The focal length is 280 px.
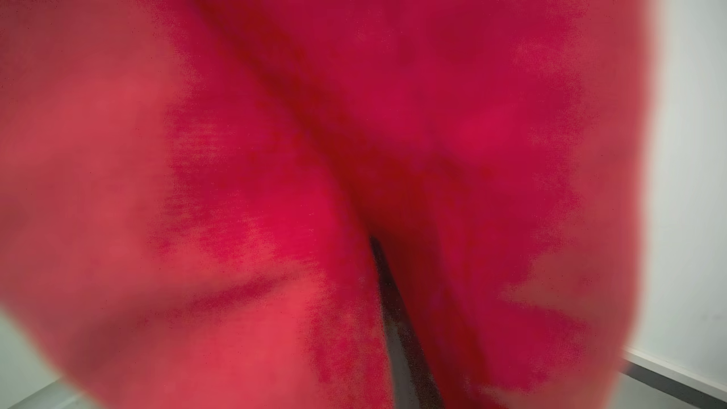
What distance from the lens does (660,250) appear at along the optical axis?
0.446 m

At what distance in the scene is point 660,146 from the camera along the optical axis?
1.292 feet
